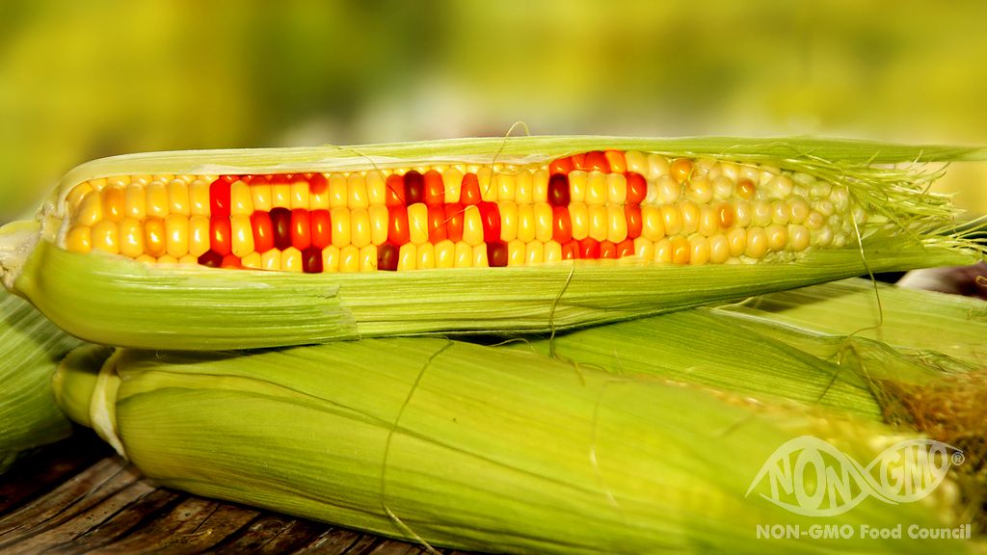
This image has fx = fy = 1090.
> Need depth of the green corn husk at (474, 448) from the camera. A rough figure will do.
23 centimeters
